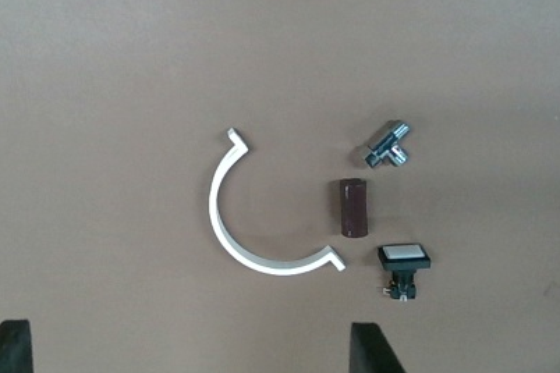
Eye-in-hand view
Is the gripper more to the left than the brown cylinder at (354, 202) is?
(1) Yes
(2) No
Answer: (1) Yes
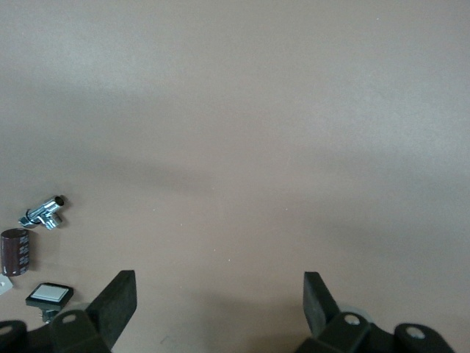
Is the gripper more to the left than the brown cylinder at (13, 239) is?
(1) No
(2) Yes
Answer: (1) No
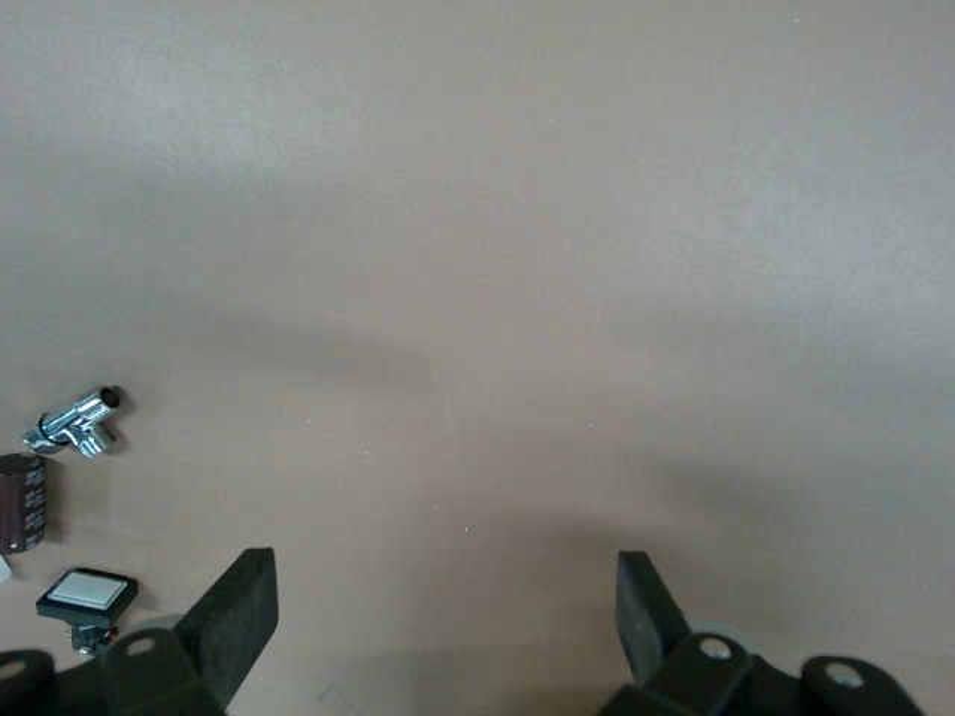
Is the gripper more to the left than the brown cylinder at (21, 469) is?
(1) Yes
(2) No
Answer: (2) No
